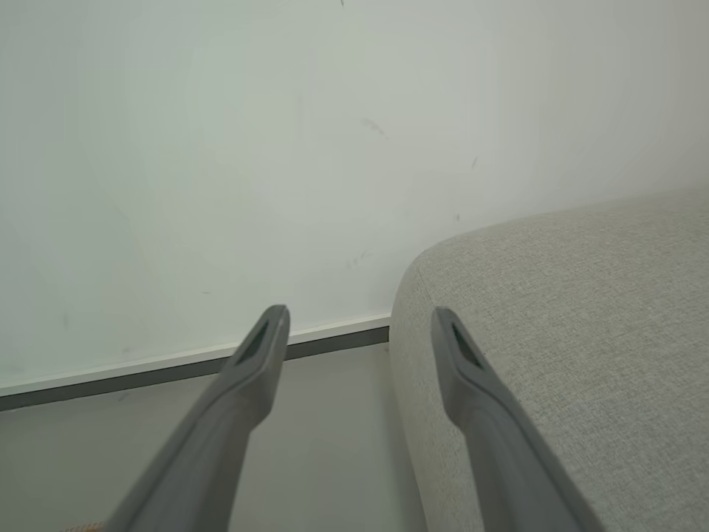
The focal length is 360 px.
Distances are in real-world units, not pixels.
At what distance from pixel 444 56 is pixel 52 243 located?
2.289 ft

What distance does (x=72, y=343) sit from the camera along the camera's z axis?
710mm

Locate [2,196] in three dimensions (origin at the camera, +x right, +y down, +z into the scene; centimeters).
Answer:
(-56.0, -11.0, 57.1)

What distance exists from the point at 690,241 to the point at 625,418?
18.2cm

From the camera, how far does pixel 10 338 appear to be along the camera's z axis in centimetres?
69.2

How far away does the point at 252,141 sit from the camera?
1.858ft

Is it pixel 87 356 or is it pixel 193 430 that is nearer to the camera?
pixel 193 430

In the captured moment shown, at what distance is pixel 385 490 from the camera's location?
1.636 ft

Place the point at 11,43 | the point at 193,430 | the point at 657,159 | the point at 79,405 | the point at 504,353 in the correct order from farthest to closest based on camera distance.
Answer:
1. the point at 79,405
2. the point at 657,159
3. the point at 11,43
4. the point at 504,353
5. the point at 193,430

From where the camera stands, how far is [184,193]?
0.594 m

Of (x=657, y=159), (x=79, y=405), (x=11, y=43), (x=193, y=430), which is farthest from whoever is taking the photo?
(x=79, y=405)

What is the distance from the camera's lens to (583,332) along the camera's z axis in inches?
9.01

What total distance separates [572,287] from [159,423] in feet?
2.439

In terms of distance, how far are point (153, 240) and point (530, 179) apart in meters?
0.659

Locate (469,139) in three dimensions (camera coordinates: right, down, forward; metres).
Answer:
(0.183, -0.203, 0.588)

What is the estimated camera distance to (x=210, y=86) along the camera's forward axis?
0.527m

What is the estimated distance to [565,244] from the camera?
317 mm

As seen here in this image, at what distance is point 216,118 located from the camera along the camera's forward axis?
547mm

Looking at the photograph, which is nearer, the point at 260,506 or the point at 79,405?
the point at 260,506

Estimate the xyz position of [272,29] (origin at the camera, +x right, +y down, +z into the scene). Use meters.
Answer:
(-0.111, -0.316, 0.503)

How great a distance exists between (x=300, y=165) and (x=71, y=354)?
614mm

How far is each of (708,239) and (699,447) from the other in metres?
0.192

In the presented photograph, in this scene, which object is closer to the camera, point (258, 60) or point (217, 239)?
point (258, 60)
